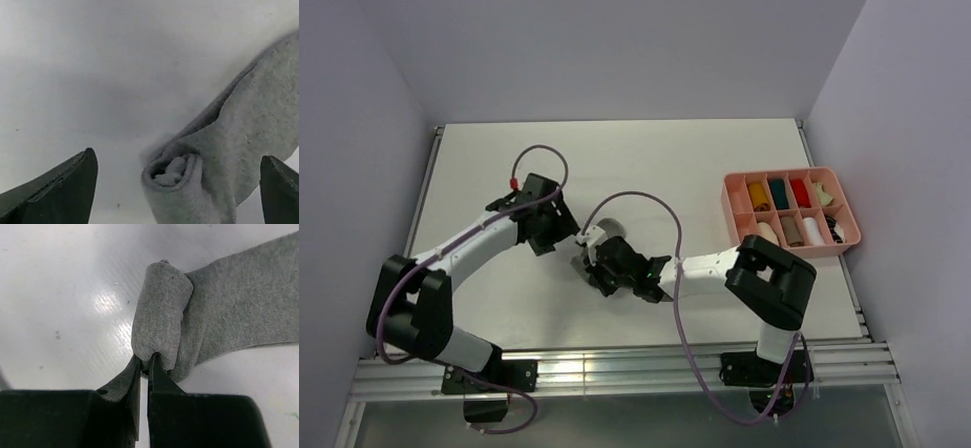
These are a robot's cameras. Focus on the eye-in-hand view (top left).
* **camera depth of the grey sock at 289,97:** 233 millimeters
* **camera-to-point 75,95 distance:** 201 millimeters
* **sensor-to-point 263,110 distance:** 233 millimeters
